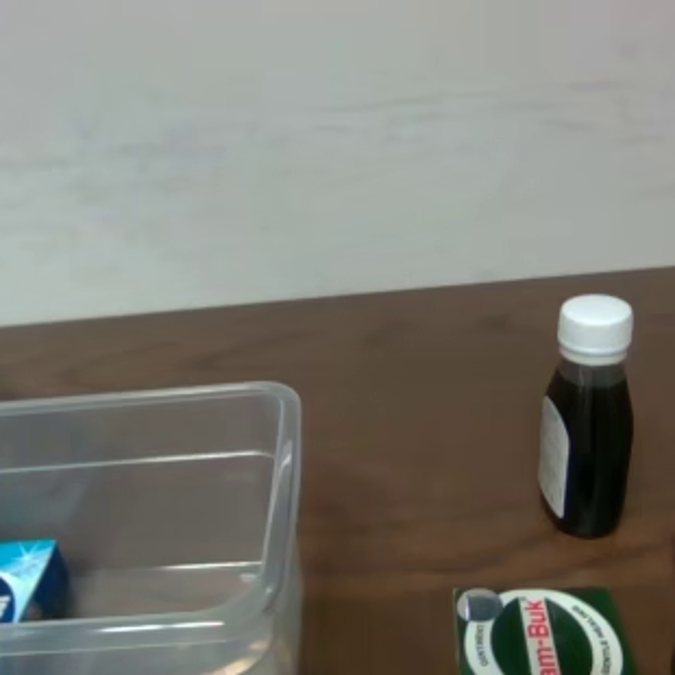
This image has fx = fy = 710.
is the dark bottle thinner than 5cm across
yes
Depth estimate for the dark bottle, please. Use a full sentence.
Seen from the camera, the dark bottle lies at a depth of 30.9cm.
